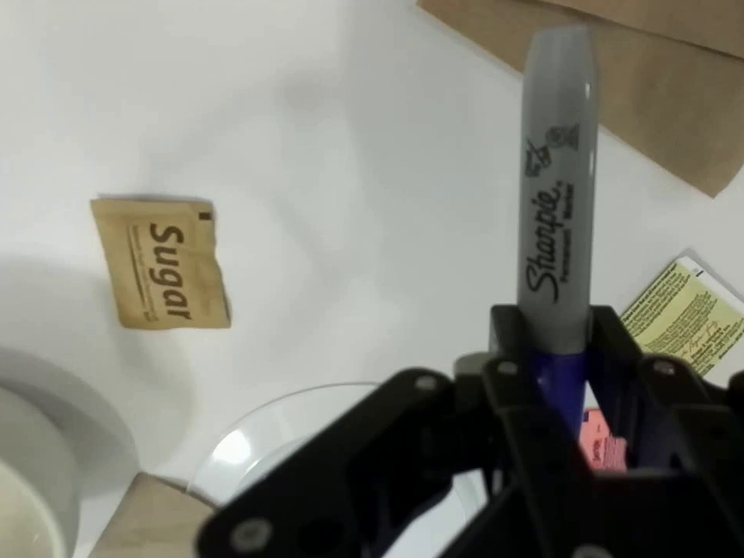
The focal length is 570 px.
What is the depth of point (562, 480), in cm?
8.5
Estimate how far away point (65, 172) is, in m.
0.237
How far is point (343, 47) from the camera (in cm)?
23.0
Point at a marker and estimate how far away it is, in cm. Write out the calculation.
Pixel: (556, 201)
Opposite edges: (520, 228), (592, 230)
Apparent size = sqrt((592 - 520)**2 + (230 - 228)**2) = 72 px
Physical size ~ 1.9 cm
Depth = focal length * physical size / apparent size = 570 * 1.9 / 72 = 15.0 cm
